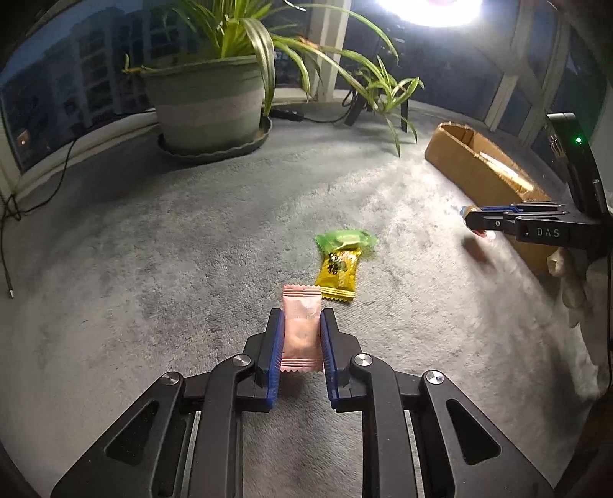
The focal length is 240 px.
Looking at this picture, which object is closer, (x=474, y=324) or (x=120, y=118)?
(x=474, y=324)

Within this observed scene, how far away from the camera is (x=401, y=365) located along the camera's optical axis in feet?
0.432

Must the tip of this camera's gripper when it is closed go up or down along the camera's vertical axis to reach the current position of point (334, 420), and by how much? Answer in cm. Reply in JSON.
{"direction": "down", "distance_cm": 5.9}

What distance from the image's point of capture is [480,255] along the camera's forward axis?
0.203 metres

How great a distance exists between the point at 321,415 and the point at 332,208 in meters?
0.166

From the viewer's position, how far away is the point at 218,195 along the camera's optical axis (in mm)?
203

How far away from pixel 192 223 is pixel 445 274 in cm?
22.2

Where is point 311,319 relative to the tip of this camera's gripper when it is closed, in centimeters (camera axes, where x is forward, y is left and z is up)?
(-0.8, -0.5, 0.0)

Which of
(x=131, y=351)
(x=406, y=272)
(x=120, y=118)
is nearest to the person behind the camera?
(x=131, y=351)

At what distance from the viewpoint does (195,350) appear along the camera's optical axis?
4.86 inches

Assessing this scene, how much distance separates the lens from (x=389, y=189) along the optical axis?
9.51 inches

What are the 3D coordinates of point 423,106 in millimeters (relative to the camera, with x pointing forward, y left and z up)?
(517, -351, 430)

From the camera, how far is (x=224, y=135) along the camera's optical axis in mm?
218

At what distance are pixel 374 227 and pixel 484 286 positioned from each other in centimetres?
12.9

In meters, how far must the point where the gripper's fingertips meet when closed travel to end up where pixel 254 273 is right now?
0.050

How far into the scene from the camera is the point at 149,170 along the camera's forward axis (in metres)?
0.219

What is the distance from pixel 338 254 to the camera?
170 millimetres

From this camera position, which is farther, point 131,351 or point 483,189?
point 483,189

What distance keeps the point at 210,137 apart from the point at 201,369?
0.216 metres

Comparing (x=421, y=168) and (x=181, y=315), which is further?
(x=421, y=168)

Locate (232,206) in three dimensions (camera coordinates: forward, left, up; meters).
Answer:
(0.196, 0.061, 0.042)

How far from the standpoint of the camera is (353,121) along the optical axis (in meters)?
0.334

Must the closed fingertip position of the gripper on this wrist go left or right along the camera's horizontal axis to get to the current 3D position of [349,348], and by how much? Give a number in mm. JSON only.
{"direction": "right", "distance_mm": 19}

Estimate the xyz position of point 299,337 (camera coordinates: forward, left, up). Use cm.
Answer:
(11.7, 0.1, -4.3)

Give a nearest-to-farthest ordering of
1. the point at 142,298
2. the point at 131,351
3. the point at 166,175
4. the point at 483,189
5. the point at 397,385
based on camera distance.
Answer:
1. the point at 397,385
2. the point at 131,351
3. the point at 142,298
4. the point at 166,175
5. the point at 483,189

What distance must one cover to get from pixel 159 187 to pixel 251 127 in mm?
122

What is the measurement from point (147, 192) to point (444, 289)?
0.294m
